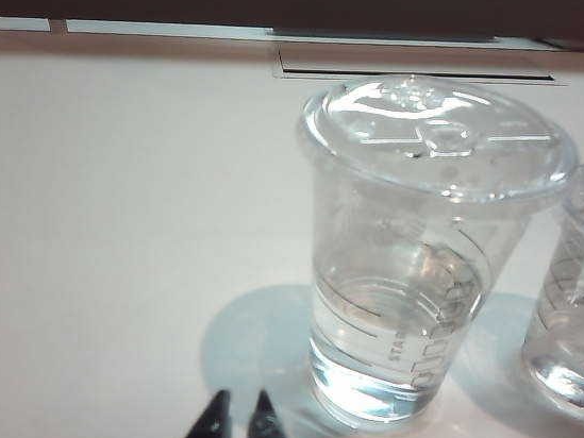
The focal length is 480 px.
which farther pixel [253, 180] vs pixel [11, 416]	pixel [253, 180]
foreground pick, pixel [305, 372] vs pixel [162, 249]	pixel [305, 372]
pixel [534, 281] range from camera	33.0 centimetres
depth at pixel [29, 179]	39.1 centimetres
camera depth of pixel [39, 111]	49.3 centimetres
Euclidean pixel [534, 281]–pixel [11, 416]	31.8 centimetres
